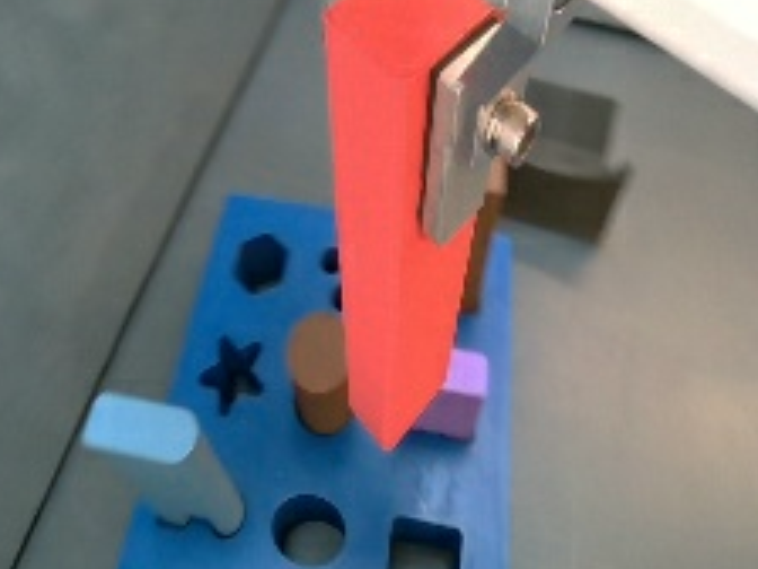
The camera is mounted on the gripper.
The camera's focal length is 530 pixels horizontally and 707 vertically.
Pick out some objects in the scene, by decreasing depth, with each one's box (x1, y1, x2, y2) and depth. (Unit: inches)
1. purple block: [413, 349, 487, 440]; 12.6 in
2. brown cylinder: [288, 312, 352, 434]; 12.4 in
3. brown block: [460, 159, 508, 315]; 11.8 in
4. light blue block: [81, 393, 244, 535]; 9.4 in

